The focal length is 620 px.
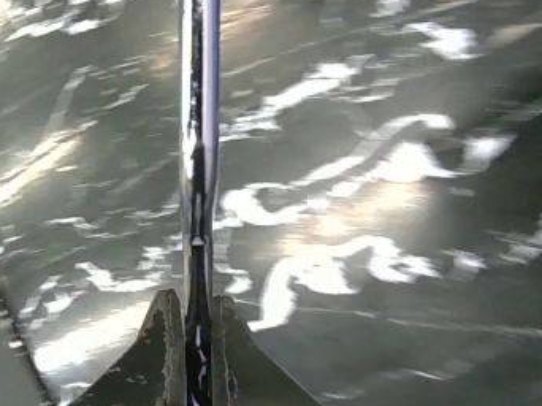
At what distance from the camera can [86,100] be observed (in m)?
0.32

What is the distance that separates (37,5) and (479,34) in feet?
0.71

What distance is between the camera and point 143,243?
1.037ft

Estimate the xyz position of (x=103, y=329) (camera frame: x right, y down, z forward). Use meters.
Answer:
(-0.094, 0.071, 0.339)

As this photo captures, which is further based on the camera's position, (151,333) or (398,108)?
(398,108)

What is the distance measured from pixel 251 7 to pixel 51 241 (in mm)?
174

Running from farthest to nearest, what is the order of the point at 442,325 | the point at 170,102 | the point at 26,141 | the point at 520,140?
the point at 26,141
the point at 170,102
the point at 442,325
the point at 520,140

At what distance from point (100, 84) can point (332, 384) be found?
7.25 inches

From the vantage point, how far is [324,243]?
275 millimetres

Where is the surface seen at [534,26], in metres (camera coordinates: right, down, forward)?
(0.091, -0.061, 0.227)

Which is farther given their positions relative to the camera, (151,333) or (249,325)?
(249,325)

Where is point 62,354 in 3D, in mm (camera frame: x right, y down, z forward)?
(-125, 90, 357)

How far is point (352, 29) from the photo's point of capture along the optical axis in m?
0.25

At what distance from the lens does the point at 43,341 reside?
362 mm

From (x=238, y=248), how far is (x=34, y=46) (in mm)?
155

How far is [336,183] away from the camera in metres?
0.27

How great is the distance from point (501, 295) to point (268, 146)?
4.43 inches

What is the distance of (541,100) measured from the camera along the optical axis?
0.757 ft

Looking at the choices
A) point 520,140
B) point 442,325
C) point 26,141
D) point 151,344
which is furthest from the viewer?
point 26,141

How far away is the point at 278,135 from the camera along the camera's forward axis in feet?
0.90

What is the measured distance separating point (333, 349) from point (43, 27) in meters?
0.22

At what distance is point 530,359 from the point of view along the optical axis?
0.814ft

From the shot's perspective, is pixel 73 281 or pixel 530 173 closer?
pixel 530 173
